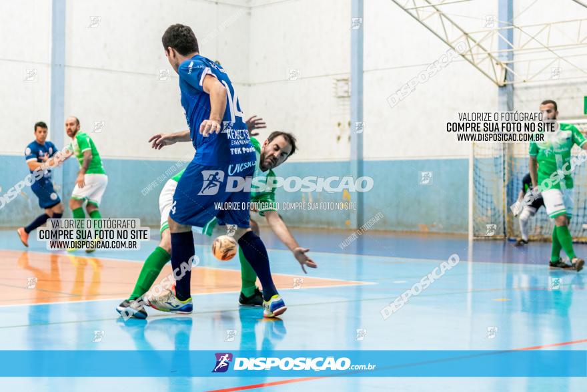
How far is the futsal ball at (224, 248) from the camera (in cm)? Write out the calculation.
Opposite edges: (224, 234), (224, 261)
Physical span ≈ 21.3 cm
Span in pixels = 261 - 234 = 27 px
Focal length ≈ 800 px
Distance = focal length × physical span / span in pixels = 800 × 21.3 / 27 = 631.1 cm
